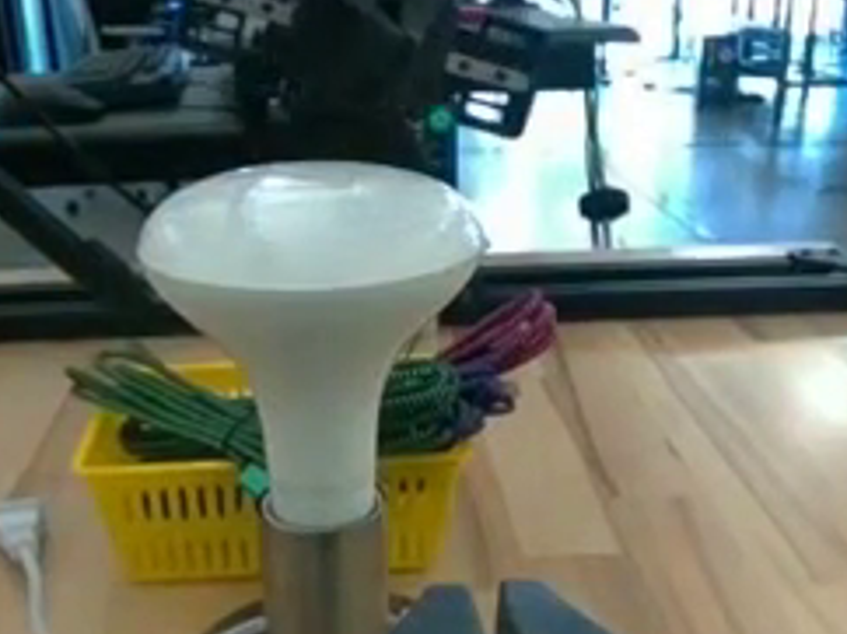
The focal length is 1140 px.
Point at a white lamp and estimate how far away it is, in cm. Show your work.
Pixel: (306, 257)
Endpoints: (243, 370), (486, 245)
Apparent span = sqrt((486 - 243)^2 + (370 - 245)^2) = 273 px
Real span: about 7.1 cm
Distance = focal length * real span / apparent span = 1140 * 7.1 / 273 = 29.6 cm
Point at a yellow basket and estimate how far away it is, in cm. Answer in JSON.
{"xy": [173, 502], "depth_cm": 43.0}
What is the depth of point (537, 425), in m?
0.597
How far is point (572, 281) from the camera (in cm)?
79.7
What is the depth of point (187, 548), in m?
0.441
